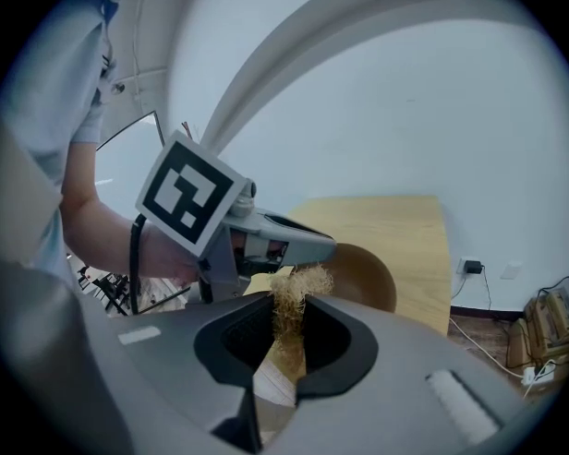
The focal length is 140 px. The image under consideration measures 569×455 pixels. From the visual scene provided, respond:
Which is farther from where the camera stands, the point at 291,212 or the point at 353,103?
the point at 291,212

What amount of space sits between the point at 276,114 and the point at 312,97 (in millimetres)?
216

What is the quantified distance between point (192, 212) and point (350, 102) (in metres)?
0.574

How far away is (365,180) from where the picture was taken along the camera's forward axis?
47.1 cm

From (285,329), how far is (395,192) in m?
0.545

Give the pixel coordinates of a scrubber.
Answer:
[302,283]

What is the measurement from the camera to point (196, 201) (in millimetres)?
80

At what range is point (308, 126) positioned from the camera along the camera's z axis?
50.9cm

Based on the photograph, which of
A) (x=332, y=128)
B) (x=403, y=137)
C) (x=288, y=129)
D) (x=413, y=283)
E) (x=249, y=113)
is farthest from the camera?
(x=249, y=113)

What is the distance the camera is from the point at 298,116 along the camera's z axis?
508mm

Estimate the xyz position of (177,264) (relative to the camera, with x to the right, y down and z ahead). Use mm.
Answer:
(-102, 36, 114)

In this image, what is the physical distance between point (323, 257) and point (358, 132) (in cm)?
49.0

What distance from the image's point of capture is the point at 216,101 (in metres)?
0.600

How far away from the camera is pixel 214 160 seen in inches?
2.97

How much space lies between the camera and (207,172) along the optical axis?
77 millimetres

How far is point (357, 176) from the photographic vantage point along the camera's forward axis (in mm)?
485

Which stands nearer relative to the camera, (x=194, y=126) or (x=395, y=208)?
(x=395, y=208)

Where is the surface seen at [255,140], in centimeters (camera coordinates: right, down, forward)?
(-18.3, -53.4, 76.8)
